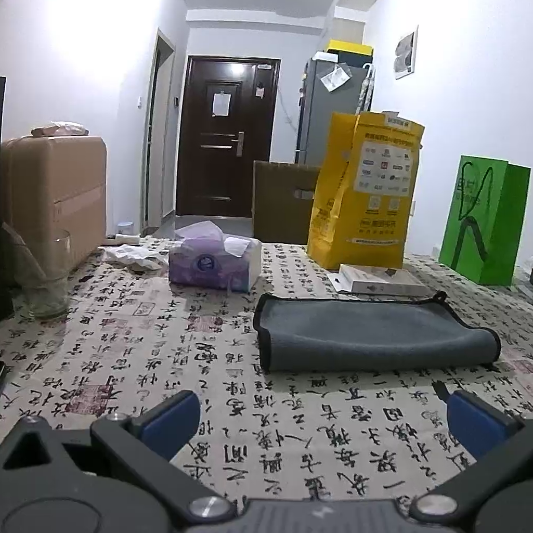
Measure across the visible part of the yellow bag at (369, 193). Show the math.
Physical size ≈ 19.1 cm
Endpoints: (316, 185), (412, 200)
Size in pixels = √((412 - 316)² + (200 - 185)²) = 97 px
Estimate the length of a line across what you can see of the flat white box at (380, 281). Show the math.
Physical size ≈ 15.1 cm
Endpoints: (338, 278), (426, 286)
Size in pixels = √((426 - 338)² + (286 - 278)²) = 88 px
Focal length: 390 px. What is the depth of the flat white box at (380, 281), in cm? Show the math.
Distance from the camera = focal length × physical size / size in pixels = 390 × 15.1 / 88 = 66.9 cm
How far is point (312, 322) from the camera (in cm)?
47.3
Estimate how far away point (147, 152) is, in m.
3.487
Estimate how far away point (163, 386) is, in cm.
33.9
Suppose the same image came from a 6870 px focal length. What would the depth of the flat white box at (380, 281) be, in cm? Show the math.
Distance from the camera = focal length × physical size / size in pixels = 6870 × 15.1 / 88 = 1178.8 cm
